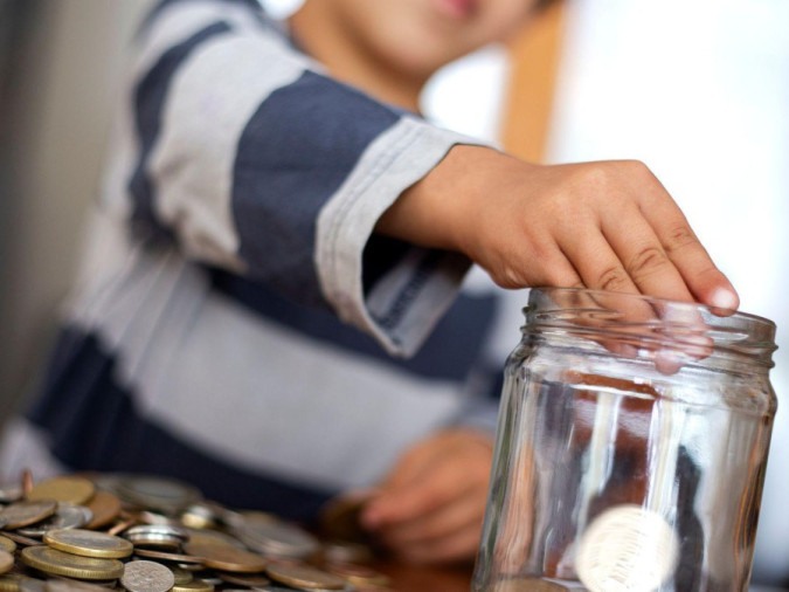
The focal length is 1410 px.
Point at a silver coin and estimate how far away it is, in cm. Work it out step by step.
Pixel: (157, 493)
Endpoints: (116, 486), (199, 498)
Apparent size = √((199 − 116)² + (498 − 486)²) = 84 px
Physical size ≈ 2.9 cm
Distance = focal length × physical size ÷ apparent size = 1410 × 2.9 ÷ 84 = 48.7 cm
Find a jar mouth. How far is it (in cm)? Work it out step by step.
Pixel: (650, 325)
Endpoints: (524, 309), (774, 342)
Apparent size = √((774 − 524)² + (342 − 309)²) = 252 px
Physical size ≈ 6.6 cm
Distance = focal length × physical size ÷ apparent size = 1410 × 6.6 ÷ 252 = 36.9 cm
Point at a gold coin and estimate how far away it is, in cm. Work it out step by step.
Pixel: (70, 564)
Endpoints: (21, 556), (122, 572)
Apparent size = √((122 − 21)² + (572 − 556)²) = 102 px
Physical size ≈ 2.7 cm
Distance = focal length × physical size ÷ apparent size = 1410 × 2.7 ÷ 102 = 37.3 cm
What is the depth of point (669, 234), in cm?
36.8
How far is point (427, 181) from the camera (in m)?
0.41
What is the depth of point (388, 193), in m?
0.41
